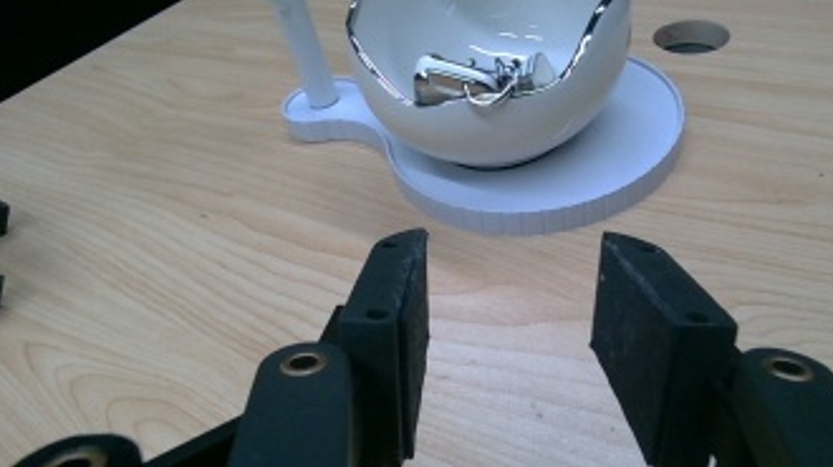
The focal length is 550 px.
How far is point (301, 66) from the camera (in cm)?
34.5
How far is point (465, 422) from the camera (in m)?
0.207
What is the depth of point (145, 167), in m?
0.374
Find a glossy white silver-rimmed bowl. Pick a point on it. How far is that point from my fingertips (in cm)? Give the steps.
Where the fingertips would meet: pixel (512, 289), depth ≈ 11.2 cm
Glossy white silver-rimmed bowl: pixel (490, 34), depth ≈ 31.3 cm
Ahead = object depth - fingertip depth = 31.3 - 11.2 = 20.1 cm
Right of the fingertips ≈ 0.4 cm
Down from the fingertips ≈ -13.4 cm
Distance = sqrt(ahead^2 + right^2 + down^2) = sqrt(20.1^2 + 0.4^2 + (-13.4)^2) = 24.2 cm
